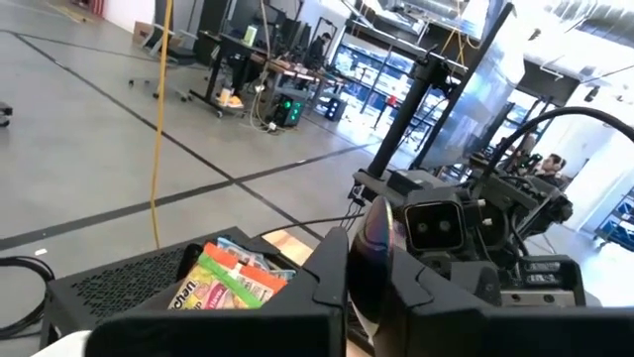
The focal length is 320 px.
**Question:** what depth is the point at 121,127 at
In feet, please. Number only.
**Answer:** 9.1

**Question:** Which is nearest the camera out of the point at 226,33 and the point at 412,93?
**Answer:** point at 412,93

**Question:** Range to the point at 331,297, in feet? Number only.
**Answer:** 0.2

